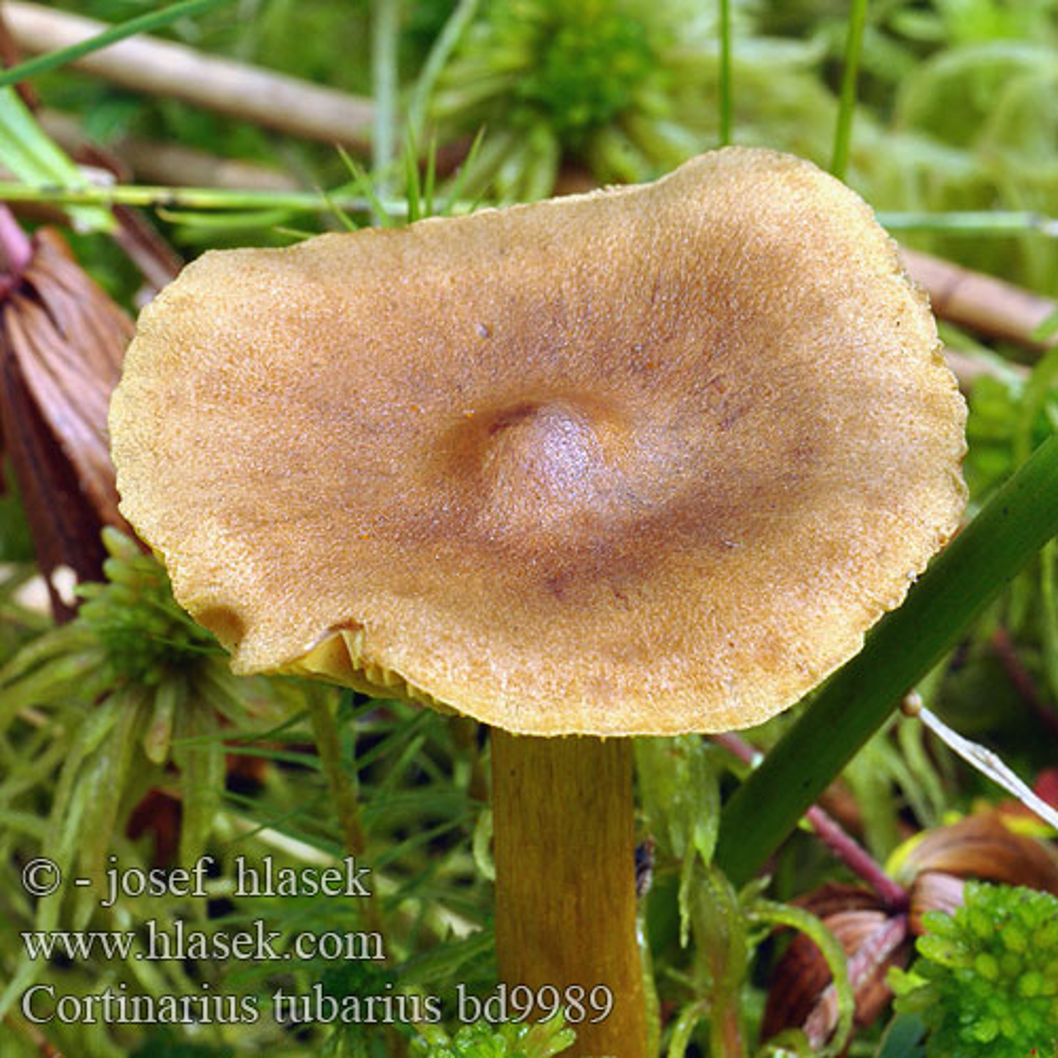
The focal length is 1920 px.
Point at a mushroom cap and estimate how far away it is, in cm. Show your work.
Position in the image: (555, 447)
Opposite edges: (123, 472), (961, 428)
Size in the image = √((961 − 123)² + (472 − 428)²) = 839 px
True size ≈ 3.9 cm
Depth = focal length × true size / size in the image = 1920 × 3.9 / 839 = 8.9 cm
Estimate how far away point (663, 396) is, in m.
0.09
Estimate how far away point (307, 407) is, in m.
0.09
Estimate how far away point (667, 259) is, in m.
0.10
